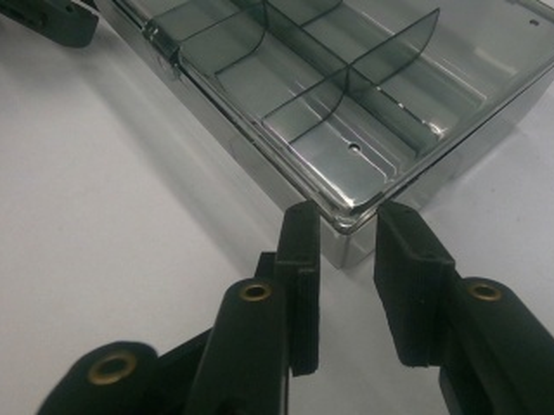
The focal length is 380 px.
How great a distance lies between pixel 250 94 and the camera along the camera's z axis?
18.5 cm

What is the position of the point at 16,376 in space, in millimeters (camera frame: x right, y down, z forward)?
(-87, 57, 134)

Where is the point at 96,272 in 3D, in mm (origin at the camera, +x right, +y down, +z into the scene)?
(-69, 25, 149)

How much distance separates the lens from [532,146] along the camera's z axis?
163 mm

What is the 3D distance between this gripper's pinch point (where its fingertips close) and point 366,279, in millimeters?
39

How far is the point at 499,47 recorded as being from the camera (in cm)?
15.6

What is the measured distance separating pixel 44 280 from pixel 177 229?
0.170ft

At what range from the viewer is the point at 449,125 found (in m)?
0.17

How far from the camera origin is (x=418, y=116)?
0.562 ft

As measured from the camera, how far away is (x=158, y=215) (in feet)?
0.52

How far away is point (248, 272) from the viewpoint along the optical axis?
14.5 centimetres

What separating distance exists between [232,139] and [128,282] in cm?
6.7

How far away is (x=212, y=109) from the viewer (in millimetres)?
131

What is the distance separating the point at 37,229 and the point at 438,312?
0.16 metres

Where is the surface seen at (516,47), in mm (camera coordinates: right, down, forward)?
(101, -68, 150)

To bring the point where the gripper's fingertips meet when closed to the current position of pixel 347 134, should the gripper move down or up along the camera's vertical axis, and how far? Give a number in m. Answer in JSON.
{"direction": "up", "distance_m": 0.040}

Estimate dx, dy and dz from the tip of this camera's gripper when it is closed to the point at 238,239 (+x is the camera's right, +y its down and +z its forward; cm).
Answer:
(-3.3, 0.6, 4.0)

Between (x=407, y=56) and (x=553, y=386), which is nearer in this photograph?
(x=553, y=386)

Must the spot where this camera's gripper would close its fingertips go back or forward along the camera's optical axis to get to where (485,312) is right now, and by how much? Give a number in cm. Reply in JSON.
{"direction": "back", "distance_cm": 5.3}

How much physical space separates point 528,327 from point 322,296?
0.289ft

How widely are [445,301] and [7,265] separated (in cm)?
16.0

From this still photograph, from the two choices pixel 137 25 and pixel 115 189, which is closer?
pixel 137 25

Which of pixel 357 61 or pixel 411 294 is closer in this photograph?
pixel 411 294

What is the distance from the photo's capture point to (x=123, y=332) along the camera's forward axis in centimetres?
13.8

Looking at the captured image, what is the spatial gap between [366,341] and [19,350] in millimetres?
120

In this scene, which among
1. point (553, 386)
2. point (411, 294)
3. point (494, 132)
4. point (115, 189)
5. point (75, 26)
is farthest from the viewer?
point (75, 26)

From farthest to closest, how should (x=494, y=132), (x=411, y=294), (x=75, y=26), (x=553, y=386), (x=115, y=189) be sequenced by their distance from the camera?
(x=75, y=26)
(x=115, y=189)
(x=494, y=132)
(x=411, y=294)
(x=553, y=386)
